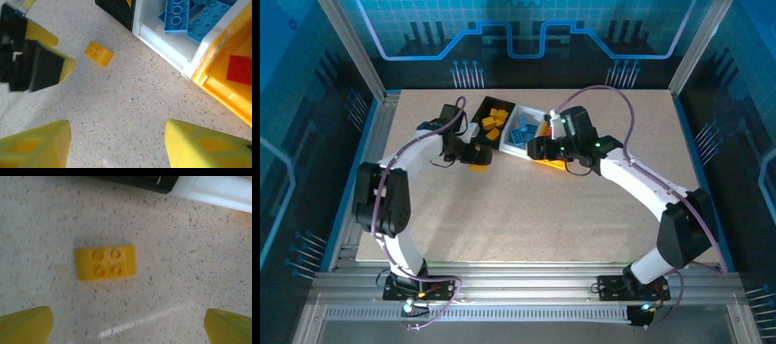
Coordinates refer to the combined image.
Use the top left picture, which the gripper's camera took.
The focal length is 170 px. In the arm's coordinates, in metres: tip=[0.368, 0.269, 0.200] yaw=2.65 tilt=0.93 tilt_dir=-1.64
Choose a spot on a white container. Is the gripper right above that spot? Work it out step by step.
White container: at (162, 42)
Spot straight below the gripper: (179, 127)
Offset right in the image: about 0.001 m
Offset up in the image: about 0.113 m
Image right, in the arm's axes = (cos(yaw), sin(yaw)) = (cos(2.65), sin(2.65)) = (-0.882, 0.472)
Image up, in the arm's axes = (-sin(yaw), cos(yaw)) = (-0.472, -0.882)
Move = offset right * image right + offset up * image up = 0.001 * (-0.882, 0.472) + 0.113 * (-0.472, -0.882) = (-0.054, -0.099) m
Target = tip + move = (0.368, 0.269) + (-0.054, -0.099) = (0.314, 0.170) m
Distance to move = sqrt((-0.054)^2 + (-0.099)^2) = 0.113 m
Lined up (within 0.02 m)? 0.113 >= 0.02, so no
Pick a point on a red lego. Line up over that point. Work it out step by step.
Red lego: at (241, 69)
Spot straight below the gripper: (179, 127)
Offset right in the image: about 0.085 m
Offset up in the image: about 0.064 m
Image right, in the arm's axes = (cos(yaw), sin(yaw)) = (cos(2.65), sin(2.65)) = (-0.882, 0.472)
Image up, in the arm's axes = (-sin(yaw), cos(yaw)) = (-0.472, -0.882)
Move = offset right * image right + offset up * image up = 0.085 * (-0.882, 0.472) + 0.064 * (-0.472, -0.882) = (-0.105, -0.016) m
Target = tip + move = (0.368, 0.269) + (-0.105, -0.016) = (0.263, 0.253) m
Distance to move = sqrt((-0.105)^2 + (-0.016)^2) = 0.106 m
Lined up to begin with (within 0.02 m)? 0.106 >= 0.02, so no
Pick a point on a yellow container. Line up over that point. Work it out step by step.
Yellow container: at (219, 84)
Spot straight below the gripper: (179, 127)
Offset right in the image: about 0.059 m
Offset up in the image: about 0.046 m
Image right, in the arm's axes = (cos(yaw), sin(yaw)) = (cos(2.65), sin(2.65)) = (-0.882, 0.472)
Image up, in the arm's axes = (-sin(yaw), cos(yaw)) = (-0.472, -0.882)
Move = offset right * image right + offset up * image up = 0.059 * (-0.882, 0.472) + 0.046 * (-0.472, -0.882) = (-0.074, -0.013) m
Target = tip + move = (0.368, 0.269) + (-0.074, -0.013) = (0.294, 0.256) m
Distance to move = sqrt((-0.074)^2 + (-0.013)^2) = 0.075 m
Lined up to begin with (within 0.02 m)? 0.075 >= 0.02, so no
